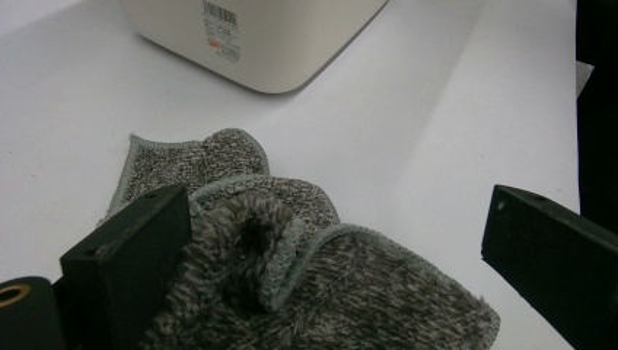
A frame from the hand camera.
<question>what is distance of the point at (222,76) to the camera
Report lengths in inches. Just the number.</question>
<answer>9.7</answer>
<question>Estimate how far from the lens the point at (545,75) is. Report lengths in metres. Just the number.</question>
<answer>0.289</answer>
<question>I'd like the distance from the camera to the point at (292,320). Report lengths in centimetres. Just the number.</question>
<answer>13.0</answer>
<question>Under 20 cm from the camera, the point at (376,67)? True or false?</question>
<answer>false</answer>
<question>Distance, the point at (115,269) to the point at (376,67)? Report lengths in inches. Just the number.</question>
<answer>10.1</answer>
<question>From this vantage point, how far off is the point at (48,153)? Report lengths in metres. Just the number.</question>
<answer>0.193</answer>
